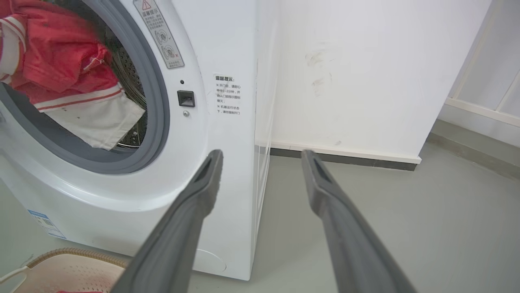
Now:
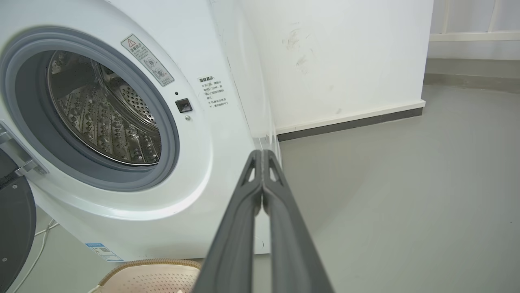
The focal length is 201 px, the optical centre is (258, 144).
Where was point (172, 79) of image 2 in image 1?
[182, 65]
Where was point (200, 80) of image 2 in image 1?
[216, 78]
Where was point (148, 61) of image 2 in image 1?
[159, 34]
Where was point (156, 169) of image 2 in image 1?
[131, 158]
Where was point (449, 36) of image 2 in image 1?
[458, 102]
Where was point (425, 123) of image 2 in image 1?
[415, 180]
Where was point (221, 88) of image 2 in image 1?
[238, 94]
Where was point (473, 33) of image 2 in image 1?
[481, 106]
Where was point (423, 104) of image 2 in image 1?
[418, 161]
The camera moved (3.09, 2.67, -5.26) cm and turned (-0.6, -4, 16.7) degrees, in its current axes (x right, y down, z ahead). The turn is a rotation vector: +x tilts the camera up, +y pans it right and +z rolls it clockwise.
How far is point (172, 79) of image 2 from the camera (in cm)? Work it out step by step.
Same point in image 1: (182, 65)
Lens distortion: small
Without the rotation = (182, 65) rotated by (0.6, 4, -16.7) degrees = (178, 87)
Disparity in y = 87 - 79 = 8 px, too small to triangulate
Depth by eye: about 31.7 cm
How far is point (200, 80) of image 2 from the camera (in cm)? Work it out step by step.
Same point in image 1: (216, 78)
Lens distortion: small
Without the rotation = (216, 78) rotated by (0.6, 4, -16.7) degrees = (213, 89)
Disparity in x = 213 - 200 = 13 px
Pixels from centre = 213 - 258 = -45 px
Depth = (focal length * move right - pixels from centre * move ahead) / disparity = (201 * 3.09 - (-45) * (-5.26)) / 13 = (621.09 - 236.7) / 13 = 384.39 / 13 = 29.6 cm
